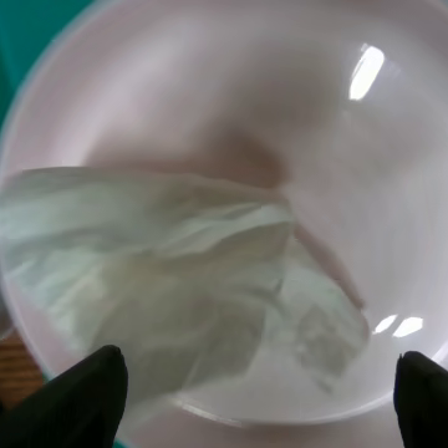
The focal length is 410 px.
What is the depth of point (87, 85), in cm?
12.8
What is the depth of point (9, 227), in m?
0.145
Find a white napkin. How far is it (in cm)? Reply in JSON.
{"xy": [159, 263], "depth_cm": 14.5}
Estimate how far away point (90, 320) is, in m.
0.147
